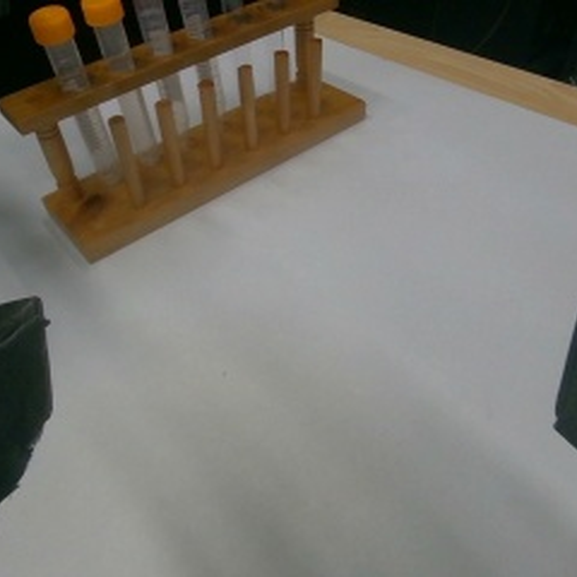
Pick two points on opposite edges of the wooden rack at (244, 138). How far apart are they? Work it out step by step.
Actual size: about 20.3 cm
Edges: (53, 177), (320, 50)
Size in pixels = sqrt((320 - 53)^2 + (177 - 50)^2) = 296 px
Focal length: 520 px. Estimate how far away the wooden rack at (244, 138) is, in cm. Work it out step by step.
Distance from the camera = focal length * actual size / size in pixels = 520 * 20.3 / 296 = 35.7 cm
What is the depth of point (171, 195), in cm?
33.6
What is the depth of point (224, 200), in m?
0.350
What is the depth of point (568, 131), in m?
0.371
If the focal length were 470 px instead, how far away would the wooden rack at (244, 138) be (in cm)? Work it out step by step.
Distance from the camera = focal length * actual size / size in pixels = 470 * 20.3 / 296 = 32.2 cm
